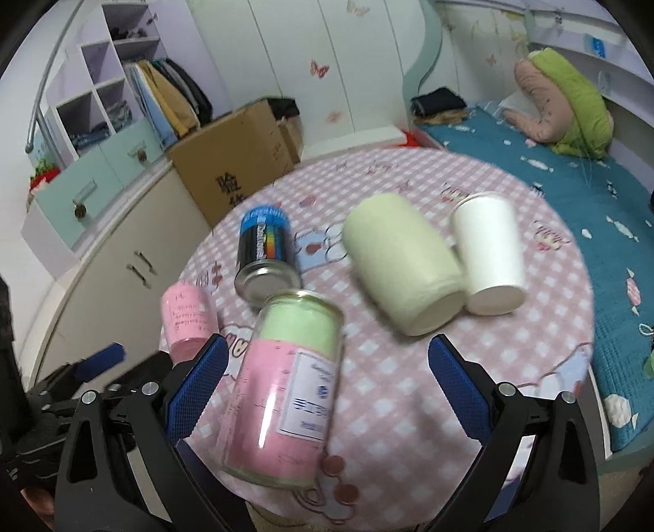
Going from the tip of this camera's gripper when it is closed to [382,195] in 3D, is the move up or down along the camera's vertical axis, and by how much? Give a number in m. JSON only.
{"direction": "up", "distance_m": 0.097}

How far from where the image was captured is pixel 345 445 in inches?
5.86

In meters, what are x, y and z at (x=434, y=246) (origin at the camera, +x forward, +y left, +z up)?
(0.169, -0.077, 0.014)

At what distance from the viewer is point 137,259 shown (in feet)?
2.352

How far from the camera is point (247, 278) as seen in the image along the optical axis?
221mm

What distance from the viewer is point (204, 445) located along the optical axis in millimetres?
167

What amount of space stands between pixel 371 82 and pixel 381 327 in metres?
1.628

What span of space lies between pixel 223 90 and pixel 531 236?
1.724 m

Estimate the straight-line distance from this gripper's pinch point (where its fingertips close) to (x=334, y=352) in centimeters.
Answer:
4.4

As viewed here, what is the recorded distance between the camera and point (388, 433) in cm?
14.7

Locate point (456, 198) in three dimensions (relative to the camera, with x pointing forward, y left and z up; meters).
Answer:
(0.298, -0.174, 0.091)

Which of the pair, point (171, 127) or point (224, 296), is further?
point (171, 127)

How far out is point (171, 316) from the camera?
0.683 ft

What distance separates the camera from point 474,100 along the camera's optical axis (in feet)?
4.120

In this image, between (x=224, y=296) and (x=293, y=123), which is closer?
(x=224, y=296)

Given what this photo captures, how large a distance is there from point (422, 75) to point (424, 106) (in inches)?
12.27

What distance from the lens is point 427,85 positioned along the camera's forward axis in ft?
4.049

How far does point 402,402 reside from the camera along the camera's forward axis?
6.32 inches

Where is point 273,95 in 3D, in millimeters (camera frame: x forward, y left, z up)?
(1323, 336, 1086)

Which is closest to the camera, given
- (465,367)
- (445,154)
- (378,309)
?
(465,367)

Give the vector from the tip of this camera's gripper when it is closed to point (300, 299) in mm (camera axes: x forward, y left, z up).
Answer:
(46, 19, 13)

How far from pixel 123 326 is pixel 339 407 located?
0.792 metres

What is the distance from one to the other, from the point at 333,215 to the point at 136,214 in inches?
32.52

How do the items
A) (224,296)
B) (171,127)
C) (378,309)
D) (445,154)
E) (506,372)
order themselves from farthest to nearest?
(171,127) → (445,154) → (224,296) → (378,309) → (506,372)

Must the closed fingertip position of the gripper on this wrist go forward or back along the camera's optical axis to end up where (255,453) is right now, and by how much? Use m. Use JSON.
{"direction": "back", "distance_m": 0.024}

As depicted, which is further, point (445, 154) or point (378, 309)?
point (445, 154)

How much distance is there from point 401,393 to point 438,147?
1.258 meters
